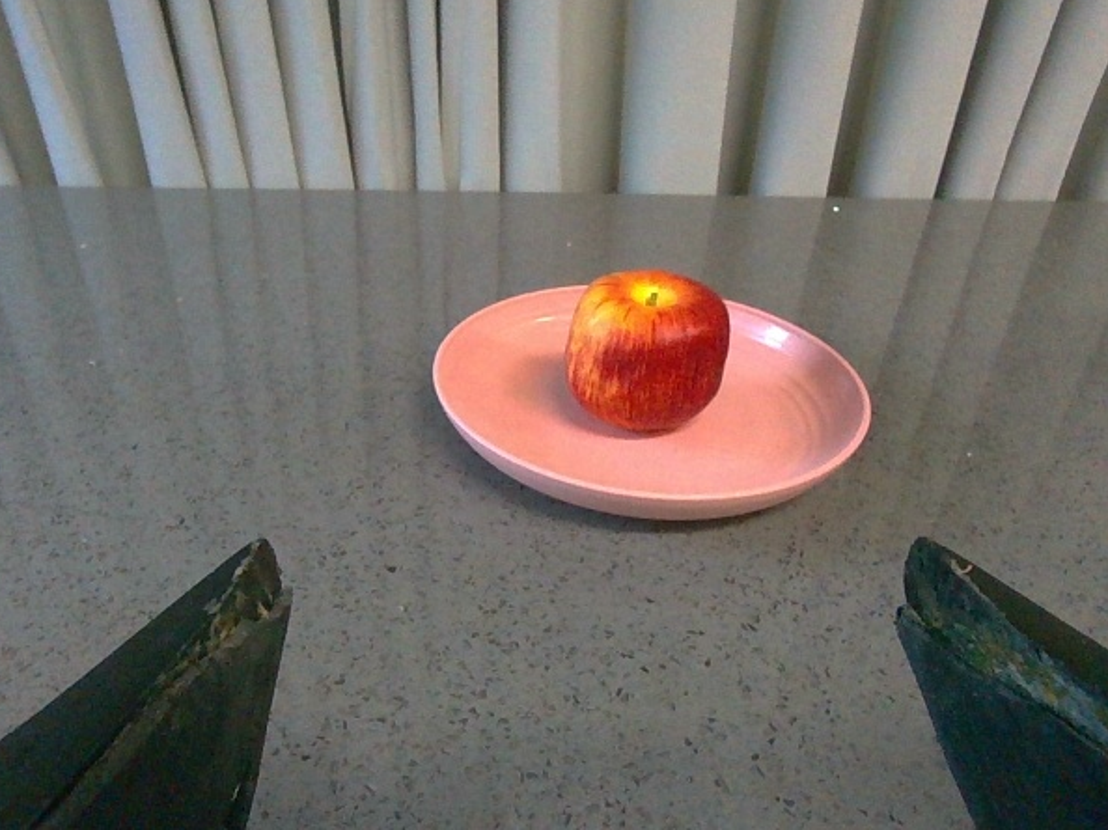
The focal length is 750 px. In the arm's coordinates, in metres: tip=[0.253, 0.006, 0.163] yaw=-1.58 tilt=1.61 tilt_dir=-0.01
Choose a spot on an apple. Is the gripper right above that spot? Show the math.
Apple: pixel (648, 349)
Going straight down, the gripper lands: below the picture
Gap right in the picture ≈ 0.047 m
Gap up in the picture ≈ 0.193 m
Picture right, in the arm's axes = (cos(yaw), sin(yaw)) = (cos(-1.58), sin(-1.58)) = (-0.009, -1.000)
Picture up, in the arm's axes = (-sin(yaw), cos(yaw)) = (1.000, -0.009)
Move = gap right × picture right + gap up × picture up = 0.047 × (-0.009, -1.000) + 0.193 × (1.000, -0.009) = (0.193, -0.049) m
New position = tip + move = (0.253, 0.006) + (0.193, -0.049) = (0.446, -0.043) m
Length of the move = √(0.193² + (-0.049)²) = 0.199 m
Lined up (within 0.02 m)? 0.199 ≥ 0.02, so no
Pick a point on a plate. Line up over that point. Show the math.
Plate: pixel (795, 439)
Going straight down, the gripper lands: below the picture
Gap right in the picture ≈ 0.120 m
Gap up in the picture ≈ 0.203 m
Picture right, in the arm's axes = (cos(yaw), sin(yaw)) = (cos(-1.58), sin(-1.58)) = (-0.009, -1.000)
Picture up, in the arm's axes = (-sin(yaw), cos(yaw)) = (1.000, -0.009)
Move = gap right × picture right + gap up × picture up = 0.120 × (-0.009, -1.000) + 0.203 × (1.000, -0.009) = (0.202, -0.122) m
New position = tip + move = (0.253, 0.006) + (0.202, -0.122) = (0.455, -0.116) m
Length of the move = √(0.202² + (-0.122)²) = 0.236 m
Lined up before moving (within 0.02 m)? 0.236 ≥ 0.02, so no
